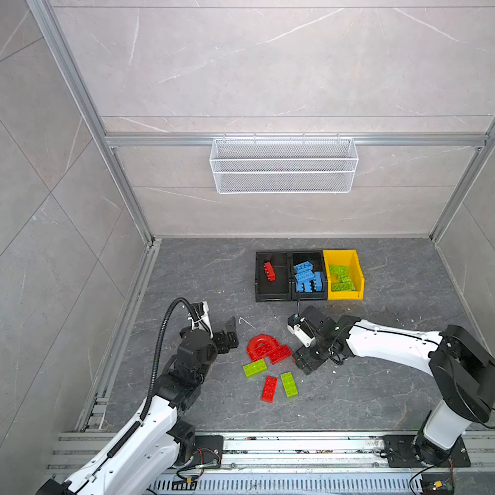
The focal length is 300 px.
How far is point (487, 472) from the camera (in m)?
0.724
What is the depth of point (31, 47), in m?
0.681
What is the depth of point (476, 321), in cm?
104.6
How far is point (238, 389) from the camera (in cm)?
84.9
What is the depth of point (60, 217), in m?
0.776
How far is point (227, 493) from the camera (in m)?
0.700
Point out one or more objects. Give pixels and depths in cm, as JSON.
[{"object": "green lego", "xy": [344, 284], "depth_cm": 105.5}, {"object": "yellow plastic bin", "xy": [345, 274], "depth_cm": 110.6}, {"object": "red lego", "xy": [269, 388], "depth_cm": 83.7}, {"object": "green lego", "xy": [340, 272], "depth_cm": 109.4}, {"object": "white wire mesh basket", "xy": [233, 170], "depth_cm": 95.6}, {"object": "green lego", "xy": [256, 367], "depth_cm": 87.4}]
